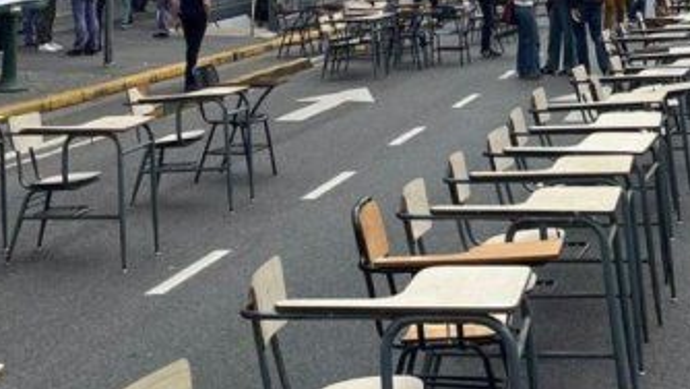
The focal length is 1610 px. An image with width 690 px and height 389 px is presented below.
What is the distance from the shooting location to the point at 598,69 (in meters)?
23.8

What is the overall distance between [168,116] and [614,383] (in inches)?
477

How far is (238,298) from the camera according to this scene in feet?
31.8

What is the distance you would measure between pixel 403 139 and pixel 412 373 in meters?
9.82

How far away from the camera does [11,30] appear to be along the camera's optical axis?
67.8 ft

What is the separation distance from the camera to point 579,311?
30.4ft

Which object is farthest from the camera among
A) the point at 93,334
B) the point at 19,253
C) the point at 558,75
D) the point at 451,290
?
the point at 558,75

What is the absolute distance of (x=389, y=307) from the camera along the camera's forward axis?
16.8 feet

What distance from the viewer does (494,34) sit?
2790cm

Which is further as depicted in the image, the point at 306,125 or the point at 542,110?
the point at 306,125

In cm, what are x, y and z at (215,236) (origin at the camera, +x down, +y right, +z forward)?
(31, -95, 1182)

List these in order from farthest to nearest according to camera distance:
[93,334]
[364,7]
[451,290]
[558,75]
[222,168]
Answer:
[364,7] > [558,75] > [222,168] > [93,334] > [451,290]

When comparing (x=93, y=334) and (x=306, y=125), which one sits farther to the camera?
(x=306, y=125)

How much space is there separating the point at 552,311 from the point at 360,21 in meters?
15.4

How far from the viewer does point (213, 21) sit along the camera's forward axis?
3391cm

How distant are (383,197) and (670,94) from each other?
256 centimetres

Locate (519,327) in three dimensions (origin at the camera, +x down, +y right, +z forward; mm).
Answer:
(537, 703, 6476)

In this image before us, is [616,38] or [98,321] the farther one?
[616,38]

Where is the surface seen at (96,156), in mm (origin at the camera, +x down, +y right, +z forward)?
(-387, -2521, 16232)

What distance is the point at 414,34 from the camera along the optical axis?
83.8 feet

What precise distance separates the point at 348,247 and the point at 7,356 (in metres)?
3.33

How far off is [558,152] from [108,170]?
7421 millimetres

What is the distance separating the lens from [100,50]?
27198 mm
